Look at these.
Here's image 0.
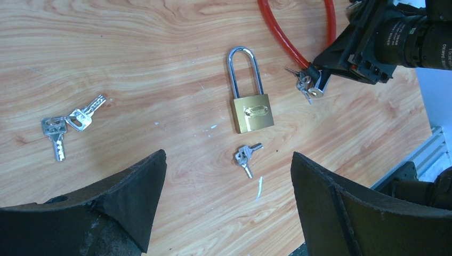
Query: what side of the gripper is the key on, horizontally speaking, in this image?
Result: Left
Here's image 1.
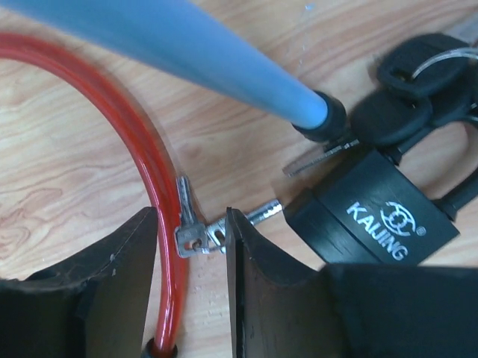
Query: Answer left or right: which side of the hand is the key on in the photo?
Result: Right
